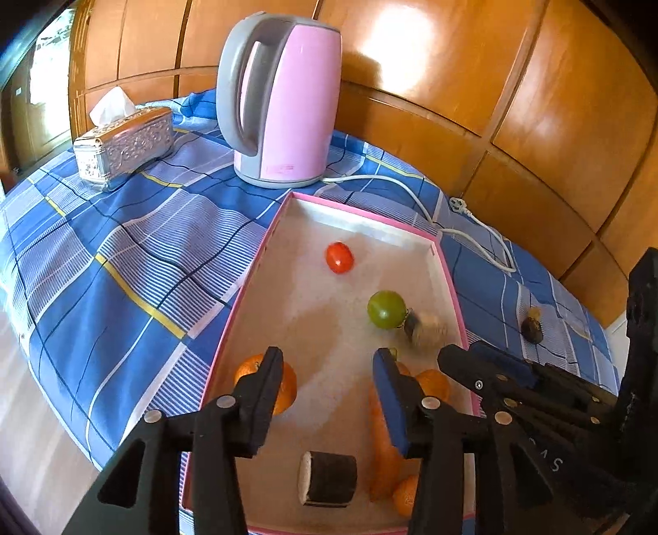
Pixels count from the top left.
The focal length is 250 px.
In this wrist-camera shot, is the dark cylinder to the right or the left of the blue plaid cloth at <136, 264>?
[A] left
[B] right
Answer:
[B]
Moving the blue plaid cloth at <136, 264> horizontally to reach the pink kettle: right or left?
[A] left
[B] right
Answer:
[B]
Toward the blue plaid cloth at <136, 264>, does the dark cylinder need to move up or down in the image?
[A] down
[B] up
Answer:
[B]
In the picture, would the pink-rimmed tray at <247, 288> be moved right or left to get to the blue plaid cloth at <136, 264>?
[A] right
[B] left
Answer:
[B]
